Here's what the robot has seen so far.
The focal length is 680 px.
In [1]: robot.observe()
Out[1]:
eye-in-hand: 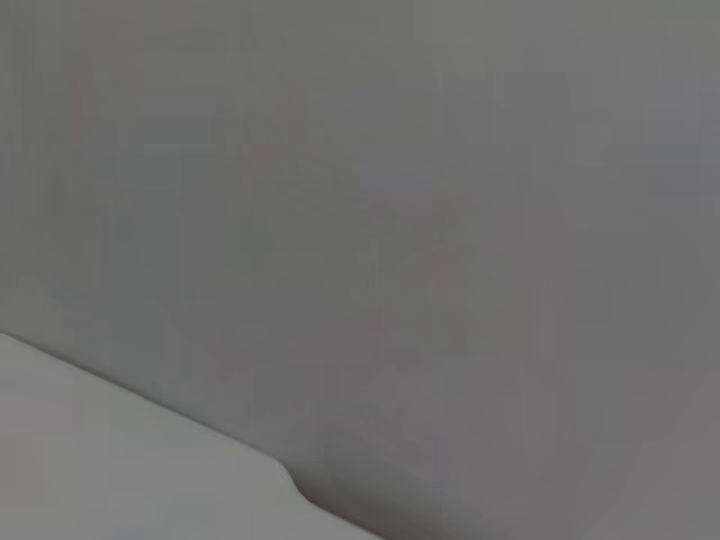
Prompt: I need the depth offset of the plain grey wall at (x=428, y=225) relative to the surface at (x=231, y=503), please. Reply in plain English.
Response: About -11.4 centimeters.

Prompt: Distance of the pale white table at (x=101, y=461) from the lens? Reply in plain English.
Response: It's 52.6 centimeters away.

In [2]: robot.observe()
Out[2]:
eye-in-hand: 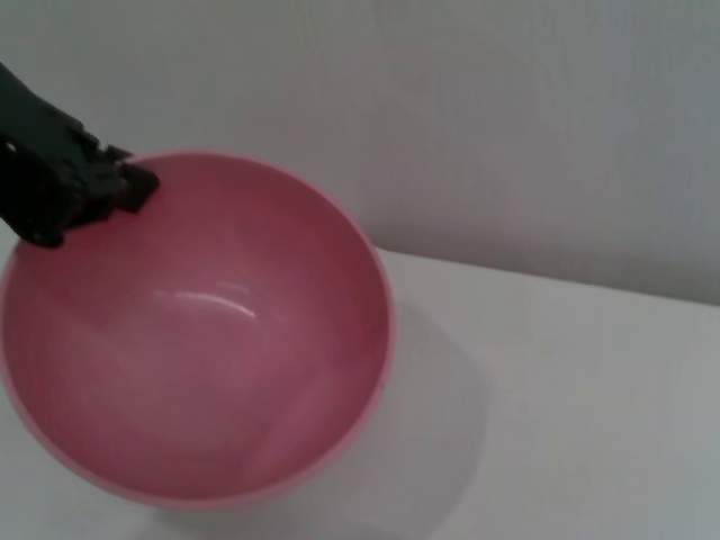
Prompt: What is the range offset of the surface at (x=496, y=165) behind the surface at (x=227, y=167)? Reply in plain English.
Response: The surface at (x=496, y=165) is farther by 10.4 centimeters.

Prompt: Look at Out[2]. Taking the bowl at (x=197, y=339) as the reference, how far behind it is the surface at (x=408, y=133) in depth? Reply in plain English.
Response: It's 9.4 centimeters farther away.

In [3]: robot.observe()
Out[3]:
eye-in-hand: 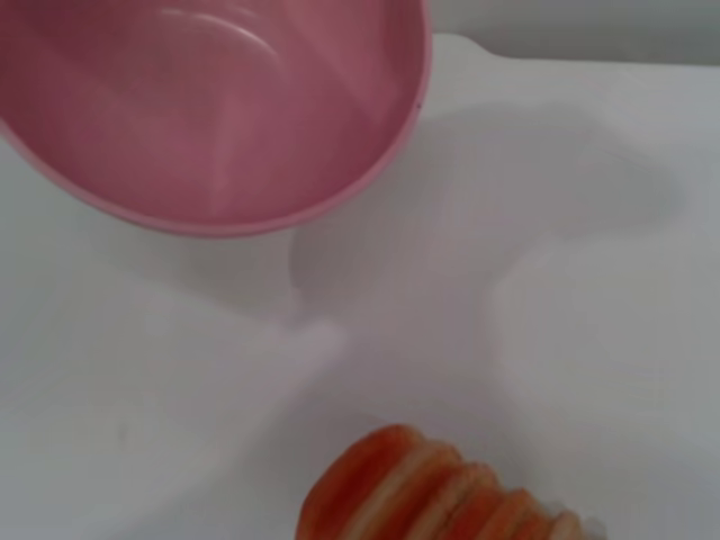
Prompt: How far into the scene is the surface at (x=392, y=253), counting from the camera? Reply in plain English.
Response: Maybe 33.5 centimeters.

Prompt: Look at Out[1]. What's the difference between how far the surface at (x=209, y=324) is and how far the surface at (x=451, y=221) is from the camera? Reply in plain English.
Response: The surface at (x=209, y=324) sits 13.9 centimeters further back.

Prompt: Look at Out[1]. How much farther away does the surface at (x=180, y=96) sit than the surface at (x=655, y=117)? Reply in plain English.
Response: It's 14.2 centimeters deeper.

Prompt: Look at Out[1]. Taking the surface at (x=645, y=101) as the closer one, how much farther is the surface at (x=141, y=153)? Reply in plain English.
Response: Just about 18.2 centimeters.

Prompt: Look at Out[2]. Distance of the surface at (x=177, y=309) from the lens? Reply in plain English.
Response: Looks like 35.2 centimeters.

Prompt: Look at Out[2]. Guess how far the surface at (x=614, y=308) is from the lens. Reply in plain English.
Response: Roughly 43.4 centimeters.

